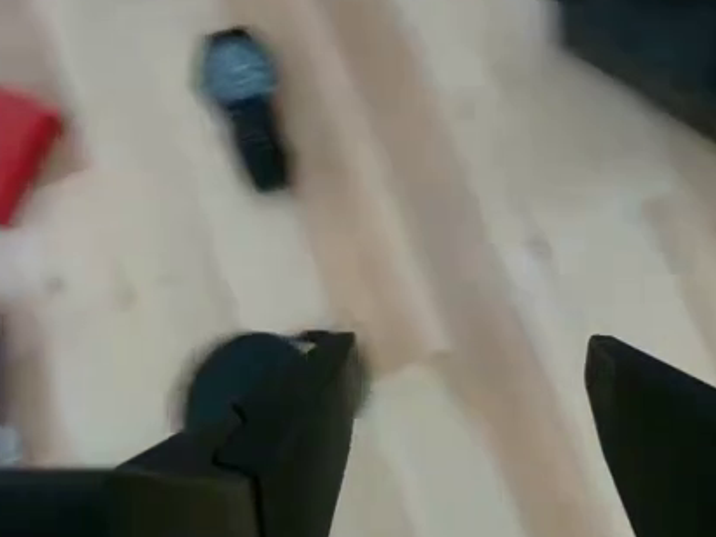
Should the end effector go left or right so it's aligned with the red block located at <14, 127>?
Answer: Left.
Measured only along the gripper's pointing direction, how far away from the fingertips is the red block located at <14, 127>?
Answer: 0.172 metres.
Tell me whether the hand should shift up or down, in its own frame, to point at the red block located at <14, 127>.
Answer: Up.
